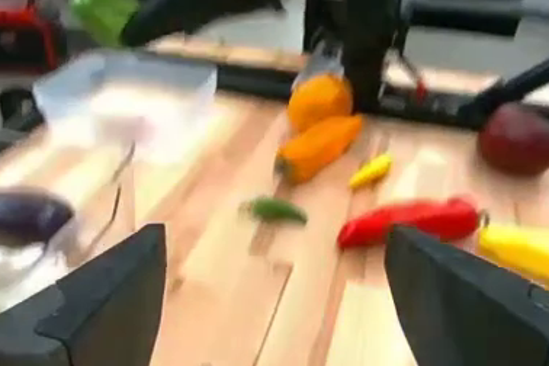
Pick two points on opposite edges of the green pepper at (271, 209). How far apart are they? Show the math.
Real size ≈ 6.0 cm
Edge pixels: (241, 207), (303, 212)
Apparent size = √((303 - 241)² + (212 - 207)²) = 62 px
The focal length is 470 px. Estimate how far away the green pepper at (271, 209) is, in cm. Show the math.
Distance from the camera = focal length × real size / apparent size = 470 × 6.0 / 62 = 45.5 cm
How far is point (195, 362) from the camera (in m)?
0.32
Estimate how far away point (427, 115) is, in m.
0.57
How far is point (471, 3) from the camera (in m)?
0.81
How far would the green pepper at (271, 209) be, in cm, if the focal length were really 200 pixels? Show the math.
Distance from the camera = focal length × real size / apparent size = 200 × 6.0 / 62 = 19.4 cm
